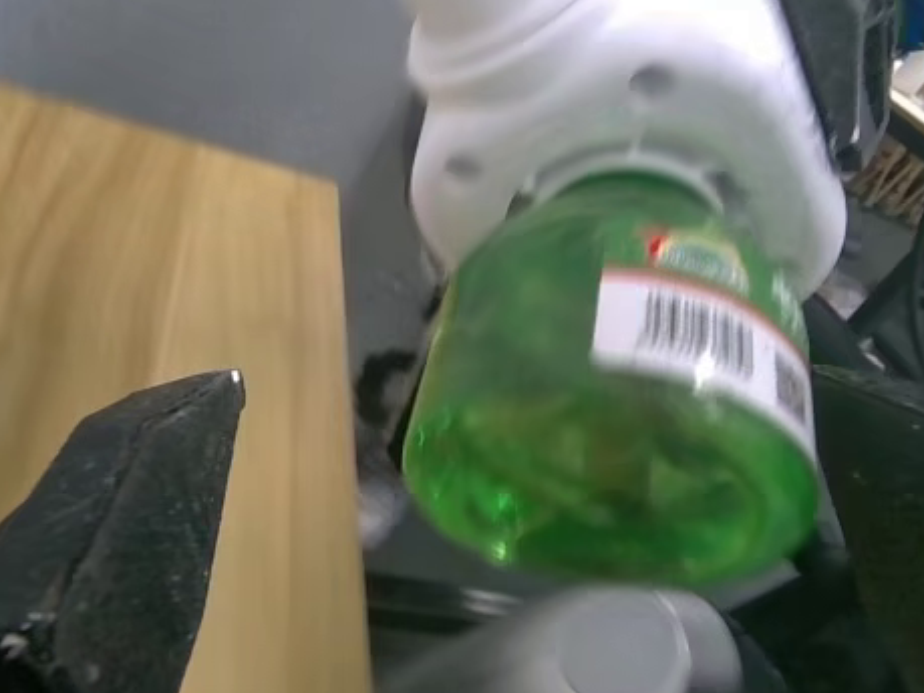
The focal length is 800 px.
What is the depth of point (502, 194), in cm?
10.7
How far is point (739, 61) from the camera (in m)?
0.090
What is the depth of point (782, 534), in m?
0.088
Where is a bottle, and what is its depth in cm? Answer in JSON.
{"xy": [643, 393], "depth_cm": 7.7}
